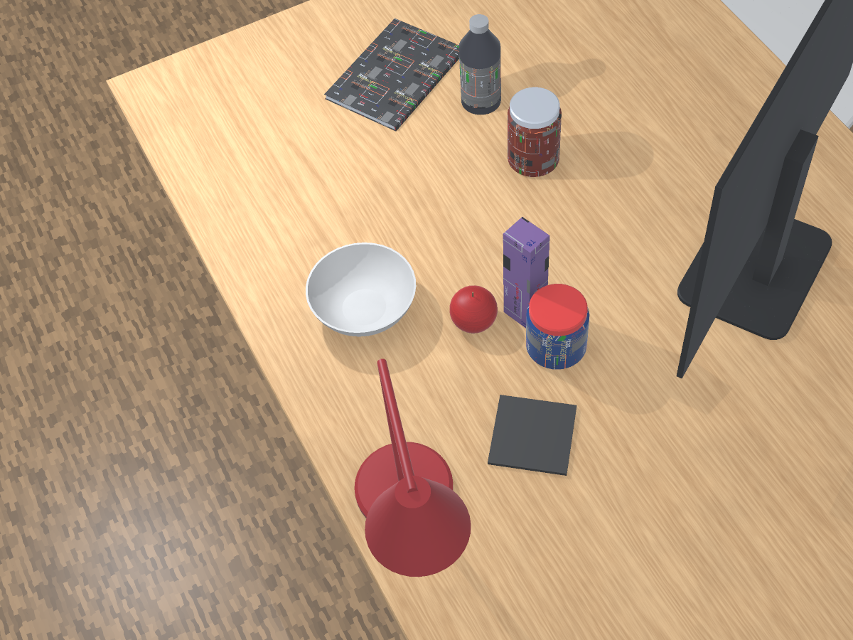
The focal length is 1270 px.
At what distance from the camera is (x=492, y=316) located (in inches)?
71.63

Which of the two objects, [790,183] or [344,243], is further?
[344,243]

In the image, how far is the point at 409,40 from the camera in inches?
86.11

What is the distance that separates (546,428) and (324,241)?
0.473 metres

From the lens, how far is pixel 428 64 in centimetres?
215.2

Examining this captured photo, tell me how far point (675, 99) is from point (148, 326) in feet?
4.790

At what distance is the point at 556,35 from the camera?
86.20 inches

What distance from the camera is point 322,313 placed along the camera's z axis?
6.090ft

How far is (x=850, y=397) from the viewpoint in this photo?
1.759m

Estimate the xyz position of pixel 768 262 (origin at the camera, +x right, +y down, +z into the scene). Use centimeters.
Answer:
(49.1, -8.3, 181.8)

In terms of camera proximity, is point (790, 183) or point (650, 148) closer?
point (790, 183)

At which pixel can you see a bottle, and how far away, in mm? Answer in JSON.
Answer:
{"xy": [480, 67], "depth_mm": 2007}

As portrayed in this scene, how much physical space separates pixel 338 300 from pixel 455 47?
0.549 meters

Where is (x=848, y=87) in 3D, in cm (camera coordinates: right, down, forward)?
(89.7, -49.5, 269.5)

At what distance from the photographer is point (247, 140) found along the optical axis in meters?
2.092

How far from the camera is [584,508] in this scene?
168.7cm

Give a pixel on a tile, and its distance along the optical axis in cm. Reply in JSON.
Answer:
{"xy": [532, 434], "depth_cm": 174.7}

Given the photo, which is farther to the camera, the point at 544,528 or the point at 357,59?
the point at 357,59

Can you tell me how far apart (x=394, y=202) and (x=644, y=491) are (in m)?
0.617
